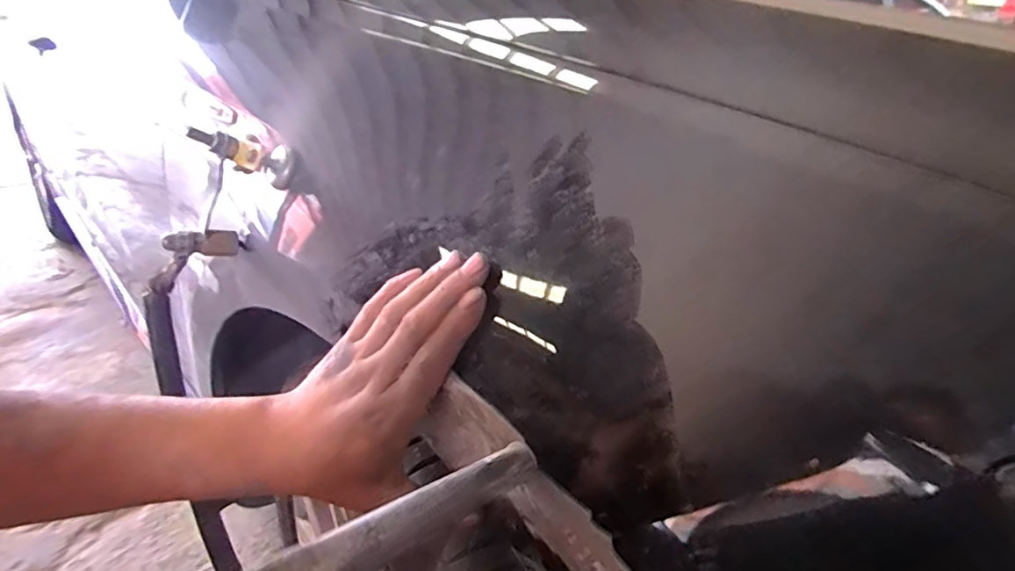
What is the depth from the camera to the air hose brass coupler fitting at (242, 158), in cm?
44.8
